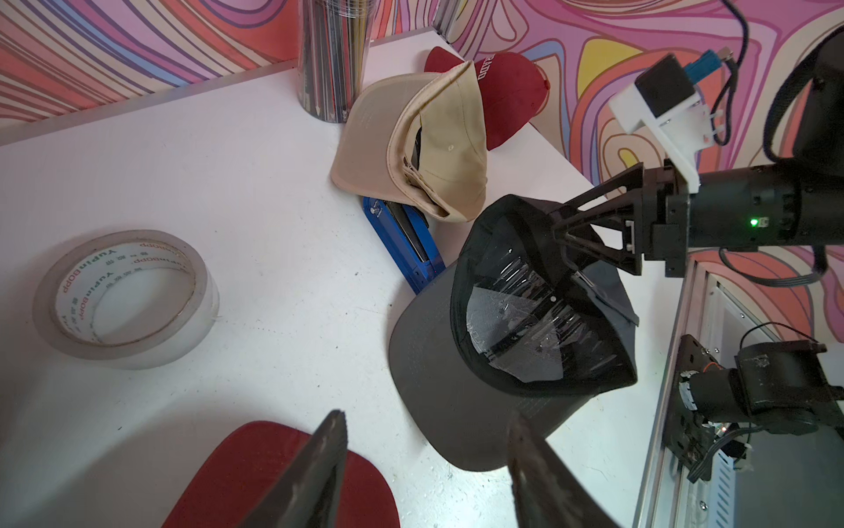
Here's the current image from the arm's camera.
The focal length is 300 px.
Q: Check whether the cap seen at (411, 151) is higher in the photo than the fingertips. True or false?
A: True
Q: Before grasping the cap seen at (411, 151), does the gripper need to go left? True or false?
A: True
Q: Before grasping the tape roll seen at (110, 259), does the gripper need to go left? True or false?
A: True
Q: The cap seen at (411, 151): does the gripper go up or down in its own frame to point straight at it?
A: Up
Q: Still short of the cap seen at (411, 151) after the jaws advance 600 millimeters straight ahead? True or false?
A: False
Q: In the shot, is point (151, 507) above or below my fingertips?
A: Below
